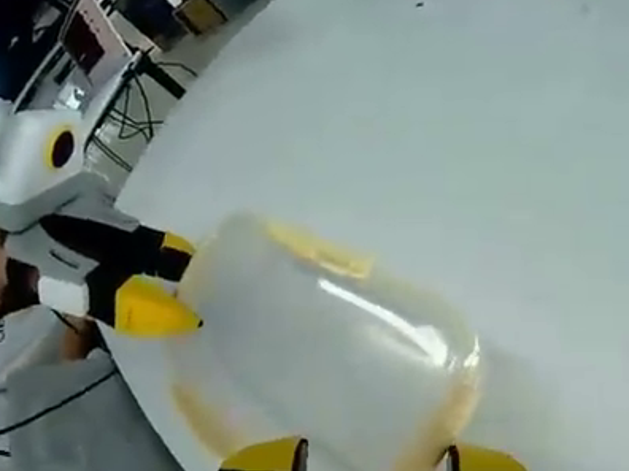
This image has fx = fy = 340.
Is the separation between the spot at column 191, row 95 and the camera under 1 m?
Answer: Yes
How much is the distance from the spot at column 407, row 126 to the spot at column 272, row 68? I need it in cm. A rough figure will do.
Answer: 29
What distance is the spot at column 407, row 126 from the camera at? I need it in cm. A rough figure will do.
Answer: 26
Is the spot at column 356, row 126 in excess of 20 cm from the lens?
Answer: Yes
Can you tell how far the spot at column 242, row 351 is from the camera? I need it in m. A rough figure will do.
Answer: 0.25
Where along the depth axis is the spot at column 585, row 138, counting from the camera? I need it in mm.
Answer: 174
